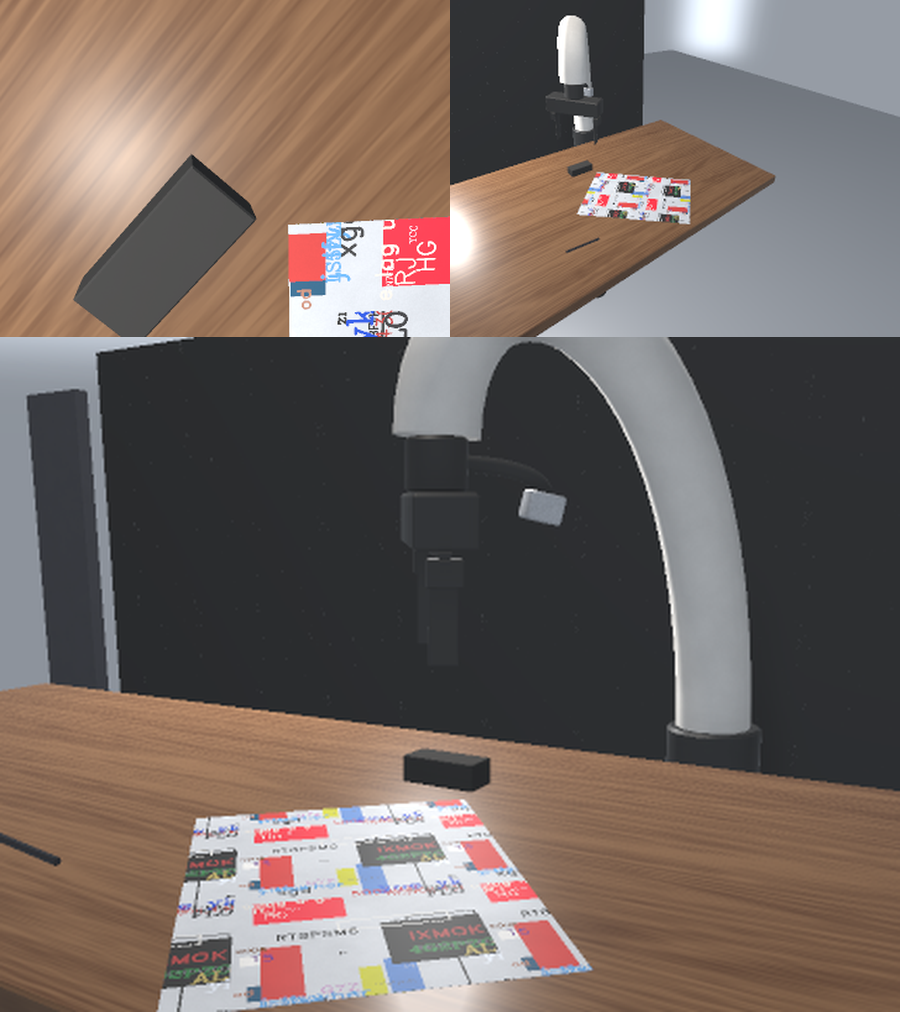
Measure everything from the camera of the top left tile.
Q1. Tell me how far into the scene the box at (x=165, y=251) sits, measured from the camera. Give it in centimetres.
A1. 20.6 centimetres

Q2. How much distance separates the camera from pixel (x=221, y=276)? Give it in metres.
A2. 0.234 metres

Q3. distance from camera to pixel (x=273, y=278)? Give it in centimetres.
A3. 23.6 centimetres

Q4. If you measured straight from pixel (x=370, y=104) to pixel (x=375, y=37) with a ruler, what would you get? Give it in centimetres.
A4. 2.5 centimetres

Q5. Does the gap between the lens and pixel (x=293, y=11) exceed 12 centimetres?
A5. yes

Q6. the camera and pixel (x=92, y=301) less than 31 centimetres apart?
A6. yes

